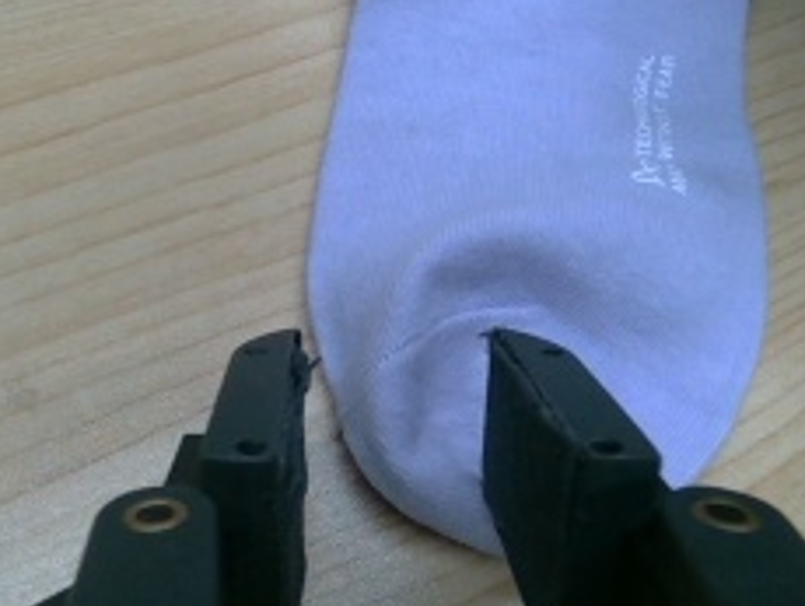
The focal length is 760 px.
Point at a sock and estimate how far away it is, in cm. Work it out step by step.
Location: (558, 141)
Opposite edges: (309, 241), (764, 241)
Apparent size = 764 − 309 = 455 px
True size ≈ 8.3 cm
Distance from the camera = focal length × true size ÷ apparent size = 760 × 8.3 ÷ 455 = 13.9 cm
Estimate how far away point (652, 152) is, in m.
0.141
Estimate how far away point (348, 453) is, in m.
0.120
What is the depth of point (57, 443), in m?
0.119
